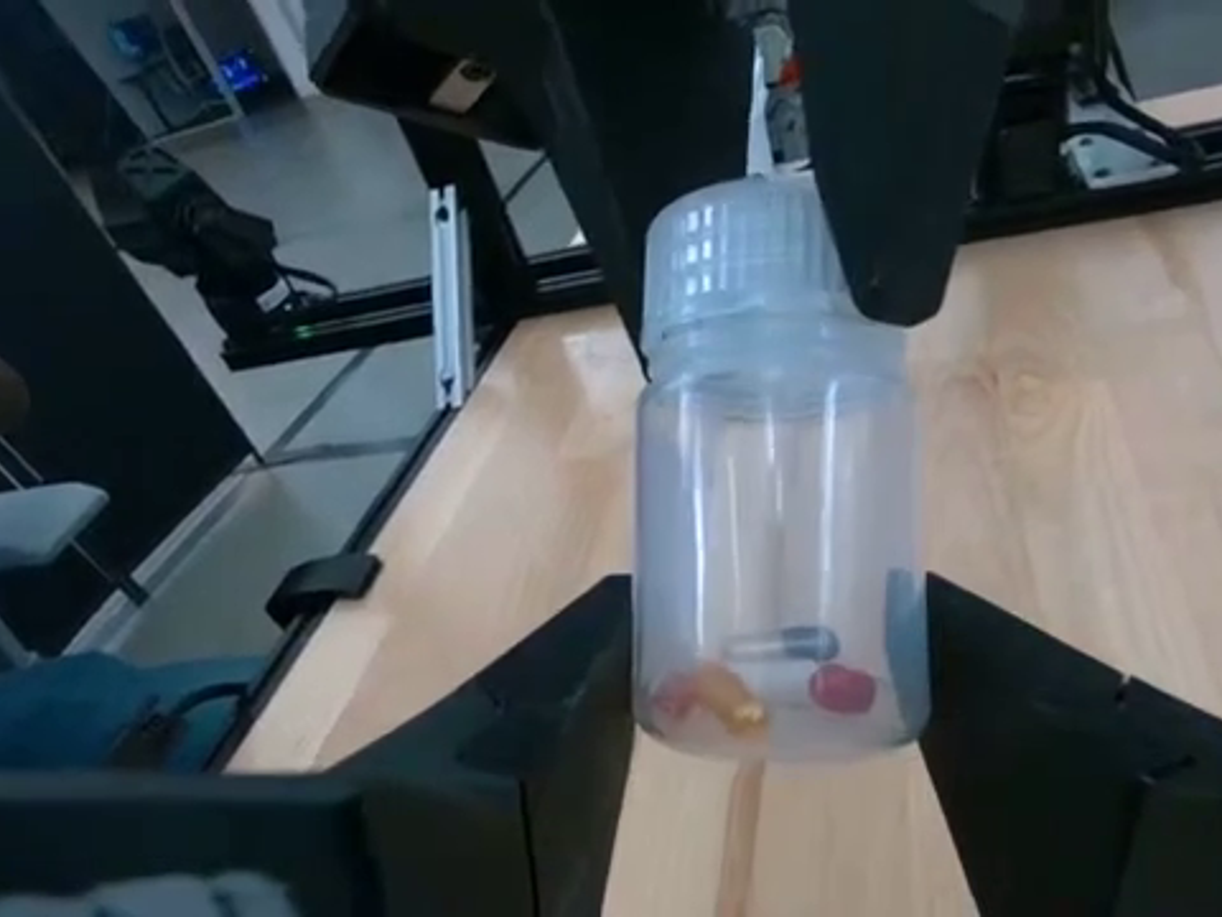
How much distance lies between the medicine bottle at (780, 676) and the white cap at (742, 245), point to point? -> 4.6 cm
I want to know how far the medicine bottle is from the camera. -> 8.2 cm
So how long's the medicine bottle? -> 6.2 cm
Edge to edge, how wide is the medicine bottle? -> 3.1 cm
